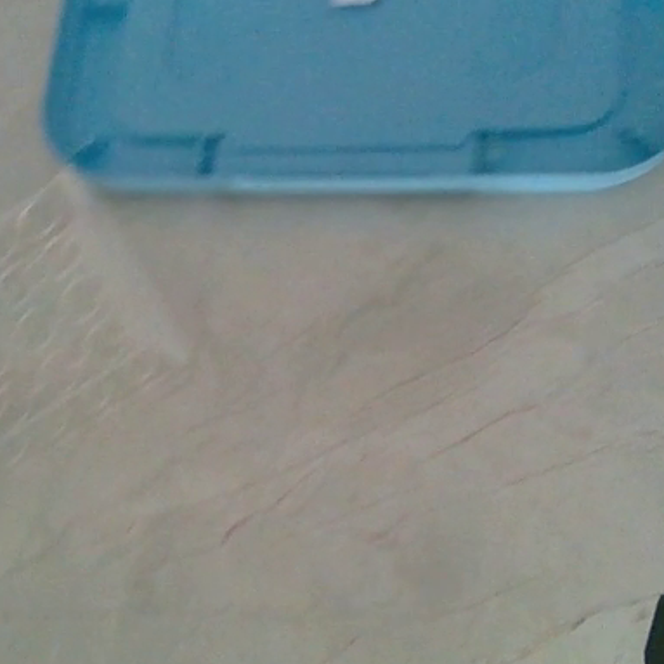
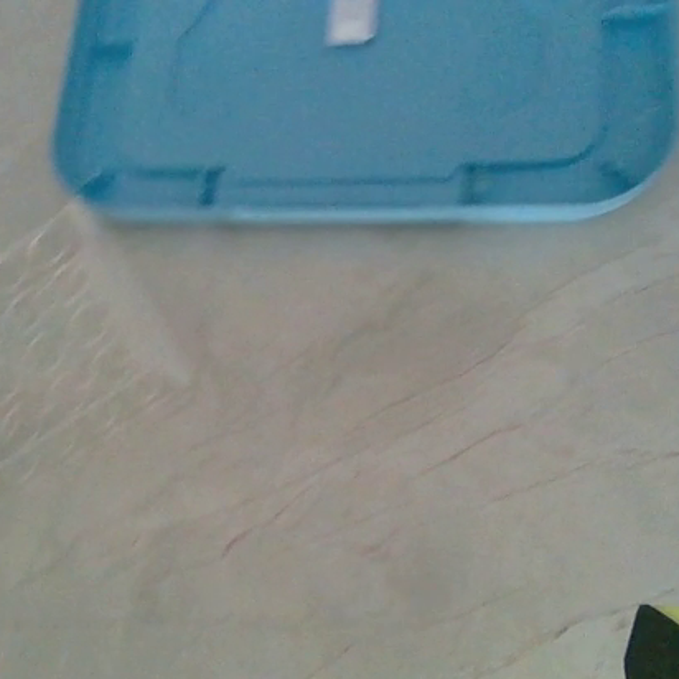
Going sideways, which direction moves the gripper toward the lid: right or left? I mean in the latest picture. left
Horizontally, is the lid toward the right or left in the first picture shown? left
